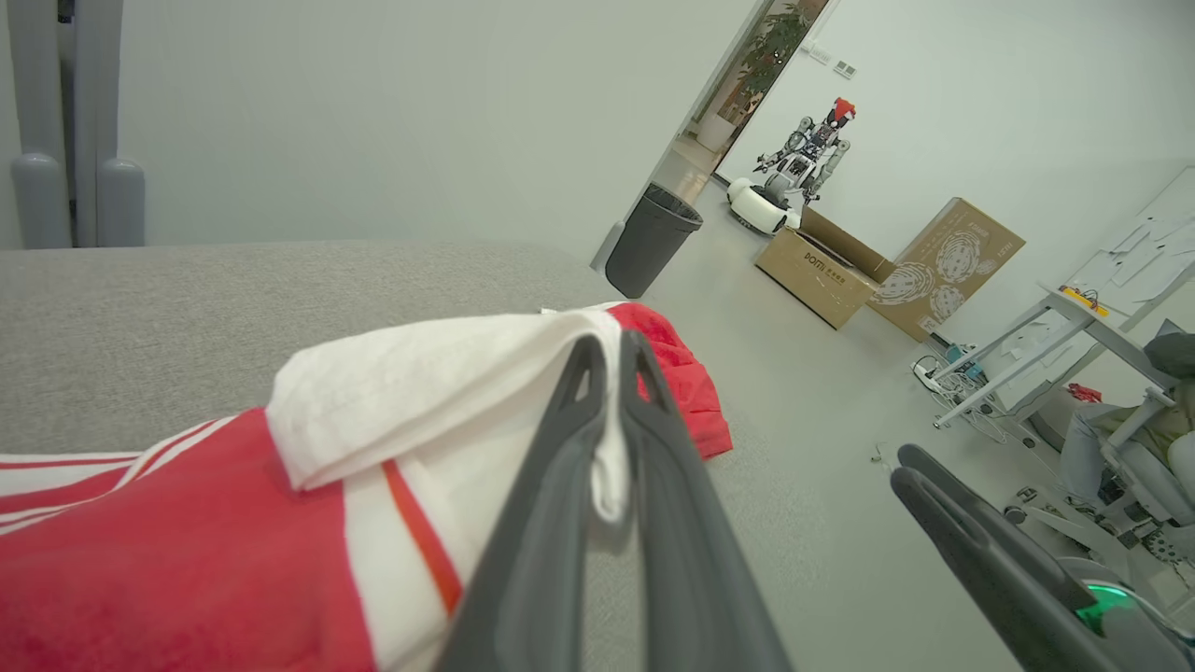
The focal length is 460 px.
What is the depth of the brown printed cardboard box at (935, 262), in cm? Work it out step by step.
Real size ≈ 51.1 cm
Endpoints: (913, 241), (970, 295)
Size in the image = √((970 − 913)² + (295 − 241)²) = 79 px
Depth = focal length × real size / size in the image = 460 × 51.1 / 79 = 297.5 cm
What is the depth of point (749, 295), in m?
2.205
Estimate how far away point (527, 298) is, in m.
0.456
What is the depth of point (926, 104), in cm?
303.5
